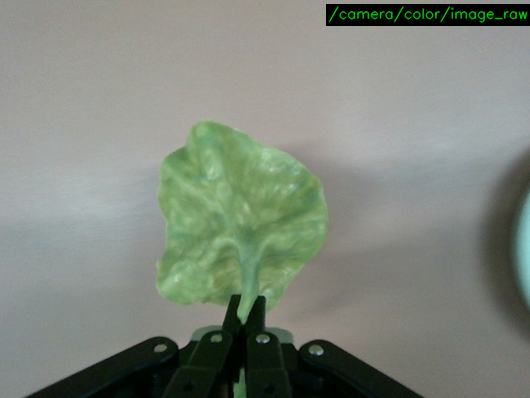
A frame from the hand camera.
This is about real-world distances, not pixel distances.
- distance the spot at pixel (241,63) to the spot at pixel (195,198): 5.7 in
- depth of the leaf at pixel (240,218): 5.9 in
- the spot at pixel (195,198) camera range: 5.9 in
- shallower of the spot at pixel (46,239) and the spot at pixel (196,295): the spot at pixel (196,295)
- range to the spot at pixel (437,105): 9.9 in
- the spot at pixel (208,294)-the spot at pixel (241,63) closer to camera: the spot at pixel (208,294)
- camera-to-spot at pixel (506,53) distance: 9.9 in
